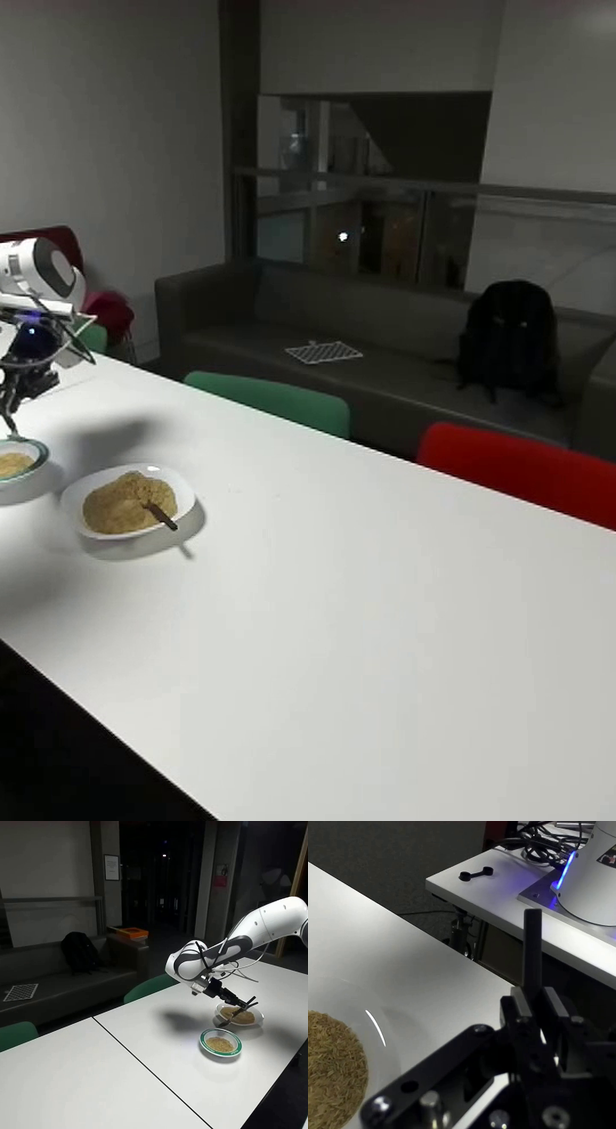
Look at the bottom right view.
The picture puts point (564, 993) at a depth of 24 inches.
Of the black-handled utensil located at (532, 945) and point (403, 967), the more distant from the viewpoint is point (403, 967).
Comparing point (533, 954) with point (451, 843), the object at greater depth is point (451, 843).
